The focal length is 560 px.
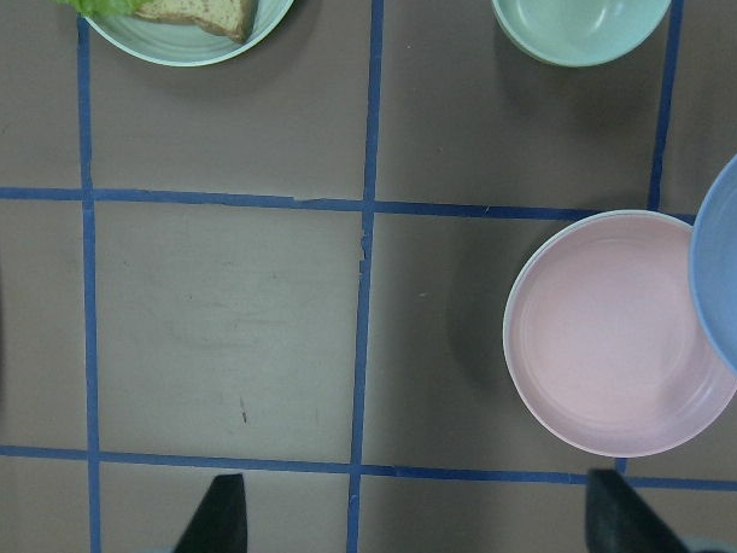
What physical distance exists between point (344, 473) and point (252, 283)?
19.5cm

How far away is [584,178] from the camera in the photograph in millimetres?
477

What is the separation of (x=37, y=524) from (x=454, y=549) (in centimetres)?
39.6

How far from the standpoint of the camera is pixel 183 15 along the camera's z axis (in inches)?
17.31

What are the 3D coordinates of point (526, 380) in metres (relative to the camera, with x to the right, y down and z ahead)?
(0.135, 0.089, 0.478)

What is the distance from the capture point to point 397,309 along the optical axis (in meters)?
0.494

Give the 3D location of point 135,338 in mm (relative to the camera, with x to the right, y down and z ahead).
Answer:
(-209, 56, 501)

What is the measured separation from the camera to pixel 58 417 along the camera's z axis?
512 millimetres

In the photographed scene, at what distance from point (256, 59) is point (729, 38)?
1.281 ft

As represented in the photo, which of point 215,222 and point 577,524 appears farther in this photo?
point 577,524

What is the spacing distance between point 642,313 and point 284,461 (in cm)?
34.6

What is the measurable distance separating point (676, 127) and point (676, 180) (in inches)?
1.73

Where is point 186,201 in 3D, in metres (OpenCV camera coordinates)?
(-0.157, -0.065, 0.484)

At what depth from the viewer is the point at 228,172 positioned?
480 mm

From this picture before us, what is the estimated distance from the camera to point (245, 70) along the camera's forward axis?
0.469m

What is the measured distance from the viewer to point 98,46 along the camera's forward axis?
46.8 centimetres

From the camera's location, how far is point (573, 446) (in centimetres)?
46.7

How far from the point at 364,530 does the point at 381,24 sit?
0.450 metres

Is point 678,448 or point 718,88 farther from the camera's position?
point 678,448

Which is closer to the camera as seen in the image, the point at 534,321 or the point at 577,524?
the point at 534,321

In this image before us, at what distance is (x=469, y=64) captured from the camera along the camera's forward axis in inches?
18.36
